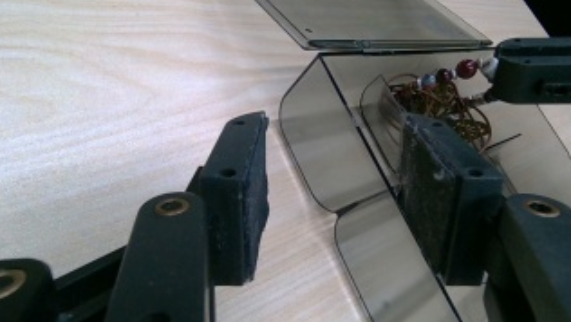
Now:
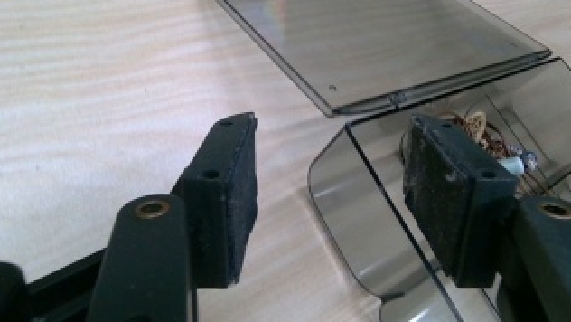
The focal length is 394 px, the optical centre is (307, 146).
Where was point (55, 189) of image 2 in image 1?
[49, 79]
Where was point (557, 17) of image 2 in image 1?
[500, 29]
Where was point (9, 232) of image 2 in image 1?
[4, 107]
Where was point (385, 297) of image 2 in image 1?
[340, 211]
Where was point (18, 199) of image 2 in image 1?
[14, 82]
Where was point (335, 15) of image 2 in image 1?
out of view
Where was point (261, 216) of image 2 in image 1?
hidden
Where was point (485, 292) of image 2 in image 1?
hidden
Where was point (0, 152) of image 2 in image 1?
out of view
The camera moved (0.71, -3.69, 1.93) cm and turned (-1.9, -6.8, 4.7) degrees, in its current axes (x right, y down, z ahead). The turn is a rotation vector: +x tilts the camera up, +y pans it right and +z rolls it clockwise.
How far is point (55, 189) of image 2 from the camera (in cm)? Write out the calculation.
Match in image 1: (49, 79)
Lens distortion: small
With the camera's turn undone = (49, 79) rotated by (1.9, 6.8, -4.7) degrees = (105, 89)
Parallax in y = 89 - 189 = -100 px
Pixels from centre = 89 - 146 = -57 px
Depth = (focal length * move down - pixels from centre * move ahead) / parallax = (394 * (-3.69) - (-57) * 1.93) / (-100) = (-1453.86 - (-110.01)) / (-100) = -1343.85 / (-100) = 13.4 cm
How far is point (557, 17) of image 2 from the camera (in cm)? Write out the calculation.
Match in image 1: (500, 29)
Lens distortion: small
With the camera's turn undone = (500, 29) rotated by (1.9, 6.8, -4.7) degrees = (553, -13)
Parallax in y = -13 - 17 = -30 px
Pixels from centre = -13 - 146 = -159 px
Depth = (focal length * move down - pixels from centre * move ahead) / parallax = (394 * (-3.69) - (-159) * 1.93) / (-30) = (-1453.86 - (-306.87)) / (-30) = -1146.99 / (-30) = 38.2 cm
